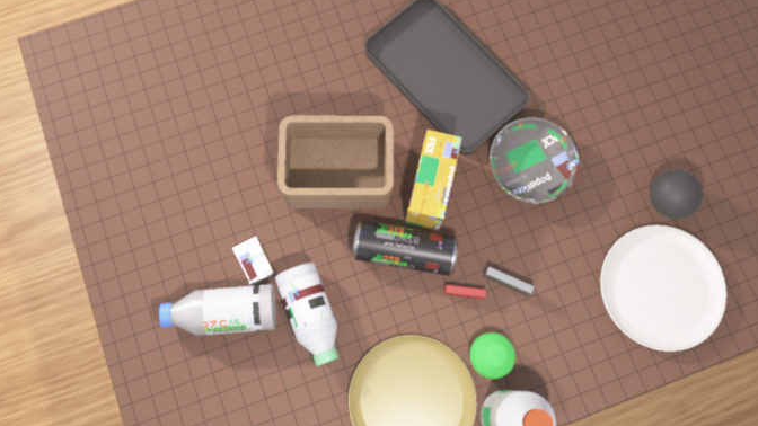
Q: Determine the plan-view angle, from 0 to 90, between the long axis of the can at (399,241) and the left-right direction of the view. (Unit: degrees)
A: 9°.
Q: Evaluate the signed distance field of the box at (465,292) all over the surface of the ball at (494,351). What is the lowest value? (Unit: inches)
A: 1.8 inches.
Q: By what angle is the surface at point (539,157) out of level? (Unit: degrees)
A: 0°.
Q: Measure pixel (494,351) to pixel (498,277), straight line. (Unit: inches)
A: 3.9 inches.
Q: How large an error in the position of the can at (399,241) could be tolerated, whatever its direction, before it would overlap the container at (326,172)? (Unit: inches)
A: 0.9 inches.
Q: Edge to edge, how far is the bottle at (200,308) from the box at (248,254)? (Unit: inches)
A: 0.5 inches.
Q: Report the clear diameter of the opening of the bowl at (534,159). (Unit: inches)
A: 4.5 inches.
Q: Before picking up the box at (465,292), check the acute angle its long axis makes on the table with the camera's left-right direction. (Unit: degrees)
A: 7°.
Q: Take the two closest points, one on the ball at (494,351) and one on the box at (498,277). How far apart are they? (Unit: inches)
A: 2.5 inches.
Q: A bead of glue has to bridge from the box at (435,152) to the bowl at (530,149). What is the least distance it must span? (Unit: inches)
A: 1.8 inches.
